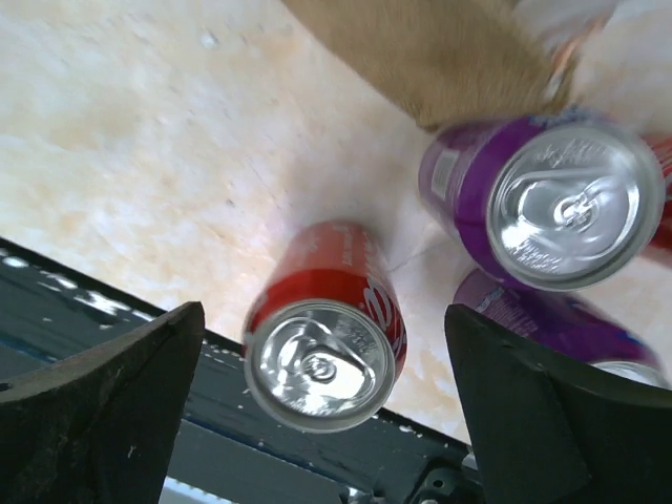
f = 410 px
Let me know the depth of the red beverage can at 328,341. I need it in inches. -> 5.6 in.
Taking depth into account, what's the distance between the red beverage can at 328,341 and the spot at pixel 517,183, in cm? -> 8.1 cm.
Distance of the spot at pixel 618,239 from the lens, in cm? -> 13.1 cm.
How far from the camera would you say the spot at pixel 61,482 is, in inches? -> 2.8 in.
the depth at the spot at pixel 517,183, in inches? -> 5.1 in.
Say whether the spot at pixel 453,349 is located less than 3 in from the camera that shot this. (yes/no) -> No.
